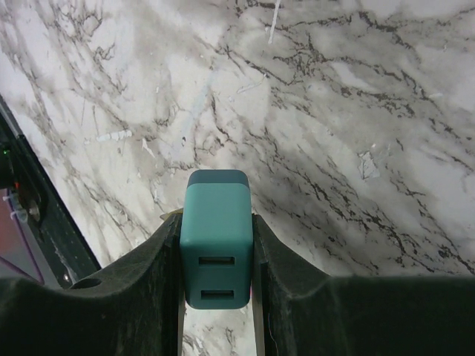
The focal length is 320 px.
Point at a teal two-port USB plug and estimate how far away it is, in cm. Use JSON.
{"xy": [216, 237], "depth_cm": 11.1}
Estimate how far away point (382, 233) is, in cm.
13.4
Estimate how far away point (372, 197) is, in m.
0.134
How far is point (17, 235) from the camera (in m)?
0.561
